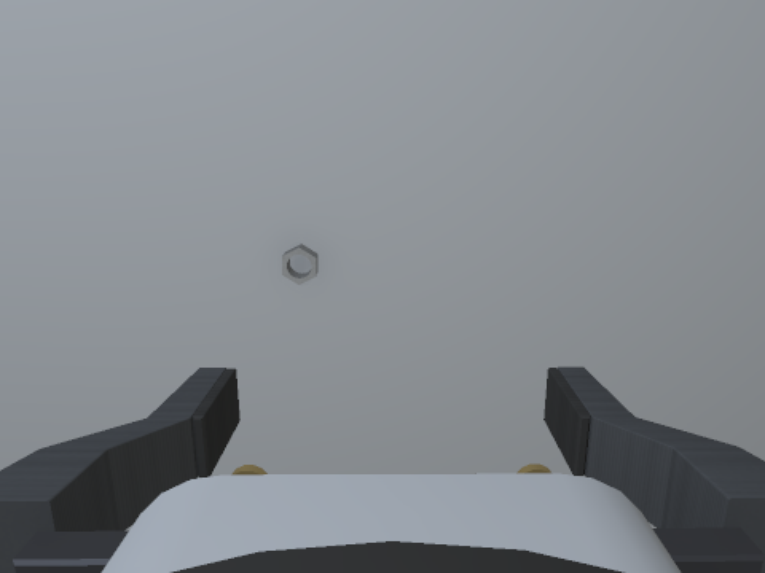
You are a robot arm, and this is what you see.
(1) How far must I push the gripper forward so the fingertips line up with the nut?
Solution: 4.5cm
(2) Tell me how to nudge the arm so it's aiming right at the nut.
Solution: left: 2.9cm and up: 1.7cm
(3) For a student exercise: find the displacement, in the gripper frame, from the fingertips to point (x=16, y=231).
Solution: left: 10.7cm, up: 2.9cm and forward: 4.6cm
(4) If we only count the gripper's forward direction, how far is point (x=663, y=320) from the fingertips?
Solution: 5.0cm
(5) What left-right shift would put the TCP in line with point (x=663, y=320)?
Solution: right: 8.4cm
